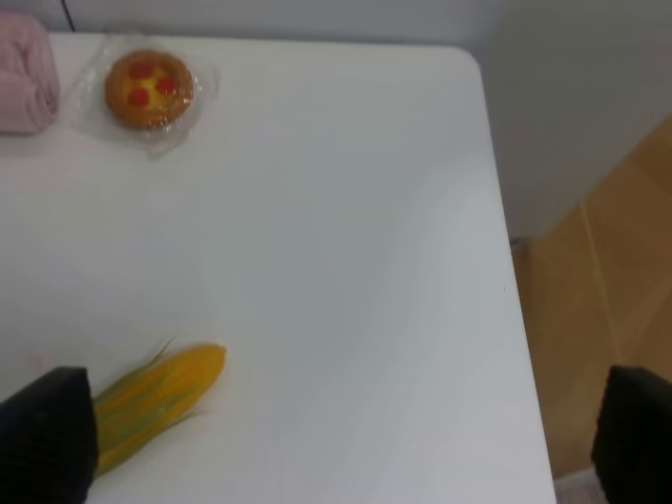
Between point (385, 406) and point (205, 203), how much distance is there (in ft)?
0.734

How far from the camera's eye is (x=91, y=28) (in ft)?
1.918

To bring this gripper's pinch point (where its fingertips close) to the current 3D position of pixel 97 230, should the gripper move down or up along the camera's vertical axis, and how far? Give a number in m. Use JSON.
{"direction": "up", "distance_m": 0.048}

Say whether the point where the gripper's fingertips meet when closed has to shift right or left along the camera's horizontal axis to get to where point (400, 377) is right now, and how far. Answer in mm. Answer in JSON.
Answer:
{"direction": "right", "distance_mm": 47}

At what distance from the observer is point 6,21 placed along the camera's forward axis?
48.0 centimetres

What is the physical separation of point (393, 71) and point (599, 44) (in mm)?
217

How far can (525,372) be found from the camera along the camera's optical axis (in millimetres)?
520

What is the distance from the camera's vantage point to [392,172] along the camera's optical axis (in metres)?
0.575

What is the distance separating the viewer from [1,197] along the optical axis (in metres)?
0.517

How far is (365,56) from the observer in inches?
24.34

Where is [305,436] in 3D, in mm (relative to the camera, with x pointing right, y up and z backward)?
(-25, -138, -481)

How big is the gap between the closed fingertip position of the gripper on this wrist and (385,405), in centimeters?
38.9

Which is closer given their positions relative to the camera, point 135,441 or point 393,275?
point 135,441

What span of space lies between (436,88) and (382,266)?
0.193 metres

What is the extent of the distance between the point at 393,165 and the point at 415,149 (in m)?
0.028

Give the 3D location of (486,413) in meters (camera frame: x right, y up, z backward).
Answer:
(0.116, -0.126, -0.504)

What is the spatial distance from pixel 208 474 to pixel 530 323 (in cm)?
99.4

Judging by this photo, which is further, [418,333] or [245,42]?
[245,42]

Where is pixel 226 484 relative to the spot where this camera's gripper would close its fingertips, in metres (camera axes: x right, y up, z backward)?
(-0.083, -0.136, -0.341)

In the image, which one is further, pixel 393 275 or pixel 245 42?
pixel 245 42

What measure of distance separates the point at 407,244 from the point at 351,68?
184 mm

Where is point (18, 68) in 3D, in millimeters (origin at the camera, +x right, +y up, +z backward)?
(-236, 136, -476)

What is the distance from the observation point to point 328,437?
1.584 ft

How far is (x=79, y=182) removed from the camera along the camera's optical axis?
531 mm

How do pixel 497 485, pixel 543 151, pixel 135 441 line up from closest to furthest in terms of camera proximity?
1. pixel 135 441
2. pixel 497 485
3. pixel 543 151

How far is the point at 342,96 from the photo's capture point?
598 millimetres

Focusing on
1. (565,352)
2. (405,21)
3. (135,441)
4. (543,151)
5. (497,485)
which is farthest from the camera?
(565,352)
